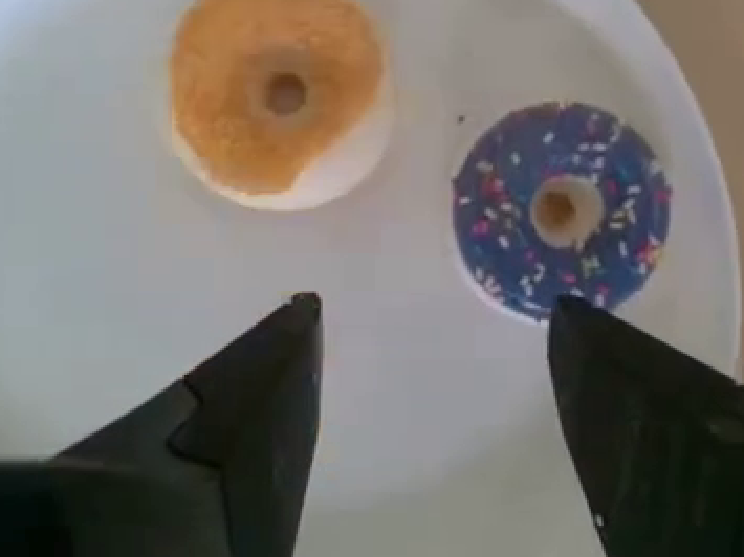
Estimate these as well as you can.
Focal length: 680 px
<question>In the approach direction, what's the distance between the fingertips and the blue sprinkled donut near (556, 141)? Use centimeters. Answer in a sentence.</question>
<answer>The fingertips would draw even with the blue sprinkled donut near (556, 141) after a forward move of 4.2 centimeters.</answer>
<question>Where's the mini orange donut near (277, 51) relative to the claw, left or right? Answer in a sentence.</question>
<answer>With the gripper as reference, the mini orange donut near (277, 51) sits to the left.</answer>
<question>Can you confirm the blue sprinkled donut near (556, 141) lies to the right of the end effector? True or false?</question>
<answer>True.</answer>
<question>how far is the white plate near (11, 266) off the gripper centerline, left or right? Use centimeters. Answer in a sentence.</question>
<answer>Seen from the wrist camera, the white plate near (11, 266) is offset from the fingertips by 8.9 centimeters left.</answer>
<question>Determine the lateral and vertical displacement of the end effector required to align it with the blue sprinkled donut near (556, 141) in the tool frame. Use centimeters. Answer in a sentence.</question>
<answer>To line the gripper up with the blue sprinkled donut near (556, 141) in its own frame, it should move 2.7 centimeters right and 2.4 centimeters up.</answer>
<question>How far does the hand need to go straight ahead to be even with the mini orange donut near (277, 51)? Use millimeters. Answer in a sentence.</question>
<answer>Only counting the approach direction, the mini orange donut near (277, 51) is forward of the fingertip plane by 36 millimeters.</answer>
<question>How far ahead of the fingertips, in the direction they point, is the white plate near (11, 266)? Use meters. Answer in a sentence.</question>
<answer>Along the gripper's pointing direction, the white plate near (11, 266) lies ahead of the fingertips by 0.039 meters.</answer>
